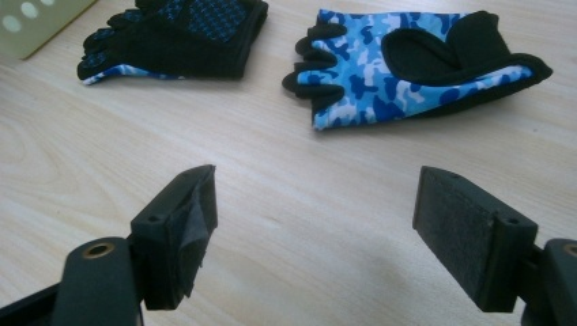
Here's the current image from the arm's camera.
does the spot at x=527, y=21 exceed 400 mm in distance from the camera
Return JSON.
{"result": false}

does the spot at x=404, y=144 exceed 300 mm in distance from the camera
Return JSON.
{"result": false}

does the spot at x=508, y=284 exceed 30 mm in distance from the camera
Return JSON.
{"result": true}

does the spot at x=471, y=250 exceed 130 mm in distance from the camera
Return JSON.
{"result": false}

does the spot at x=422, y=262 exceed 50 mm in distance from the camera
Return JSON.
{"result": true}

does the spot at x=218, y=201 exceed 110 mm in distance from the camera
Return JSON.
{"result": true}

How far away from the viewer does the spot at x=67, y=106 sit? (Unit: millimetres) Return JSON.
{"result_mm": 182}

